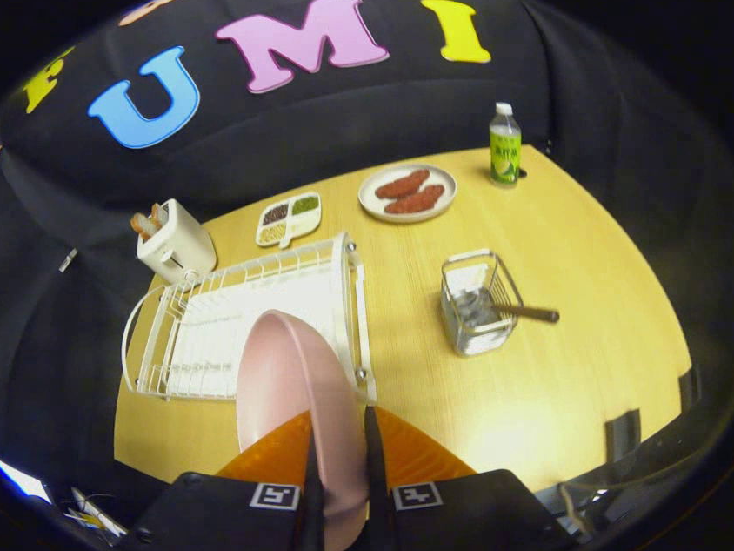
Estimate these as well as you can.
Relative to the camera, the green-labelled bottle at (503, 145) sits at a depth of 0.443m.
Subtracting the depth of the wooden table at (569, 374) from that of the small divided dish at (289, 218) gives 0.337m.
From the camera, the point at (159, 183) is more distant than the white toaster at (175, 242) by 0.151m.
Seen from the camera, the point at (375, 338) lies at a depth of 0.377m.
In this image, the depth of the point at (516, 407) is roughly 0.264m.
